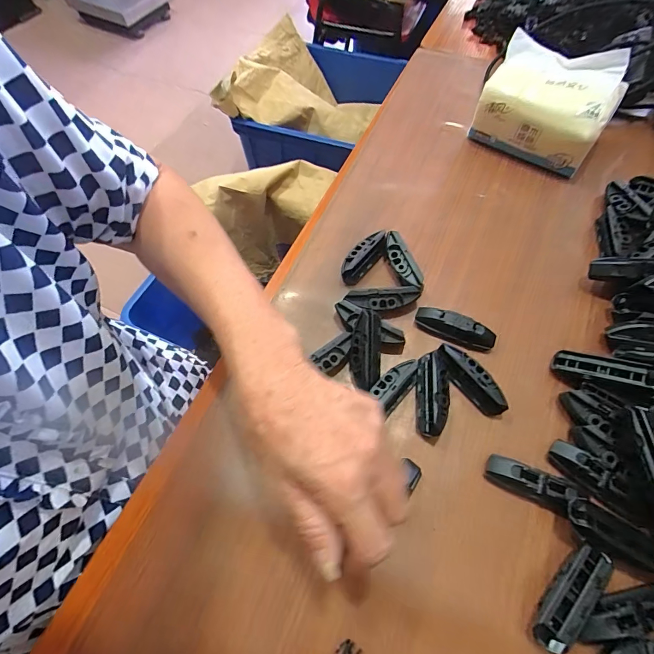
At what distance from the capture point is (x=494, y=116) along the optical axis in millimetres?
431

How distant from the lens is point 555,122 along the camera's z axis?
1.316 ft

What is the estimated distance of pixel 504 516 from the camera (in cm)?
27.9

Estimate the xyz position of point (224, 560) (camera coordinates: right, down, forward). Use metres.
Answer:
(-0.075, 0.171, 0.269)

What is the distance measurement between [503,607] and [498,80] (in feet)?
1.652

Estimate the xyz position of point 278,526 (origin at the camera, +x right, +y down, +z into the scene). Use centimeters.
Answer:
(-3.7, 15.2, 28.1)

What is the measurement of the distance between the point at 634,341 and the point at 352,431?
27.7 centimetres

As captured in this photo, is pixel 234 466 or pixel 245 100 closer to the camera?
pixel 234 466

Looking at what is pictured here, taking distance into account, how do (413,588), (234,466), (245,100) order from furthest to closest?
(245,100) > (234,466) > (413,588)

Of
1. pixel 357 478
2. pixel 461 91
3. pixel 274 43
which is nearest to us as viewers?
pixel 357 478

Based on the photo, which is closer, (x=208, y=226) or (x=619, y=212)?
(x=208, y=226)

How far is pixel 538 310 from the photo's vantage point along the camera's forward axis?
1.178 feet

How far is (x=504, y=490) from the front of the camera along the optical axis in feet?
0.939

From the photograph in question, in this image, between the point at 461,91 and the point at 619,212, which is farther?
the point at 461,91

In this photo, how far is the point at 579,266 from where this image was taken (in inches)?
15.07

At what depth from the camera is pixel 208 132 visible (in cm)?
154.5

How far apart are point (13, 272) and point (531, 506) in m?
0.380

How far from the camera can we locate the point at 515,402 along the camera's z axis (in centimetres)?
31.9

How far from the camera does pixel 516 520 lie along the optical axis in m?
0.278

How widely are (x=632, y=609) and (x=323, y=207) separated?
417 millimetres

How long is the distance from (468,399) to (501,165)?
12.14 inches

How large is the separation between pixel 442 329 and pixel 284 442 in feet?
0.648

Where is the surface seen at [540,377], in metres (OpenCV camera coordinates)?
(0.191, 0.045, 0.329)
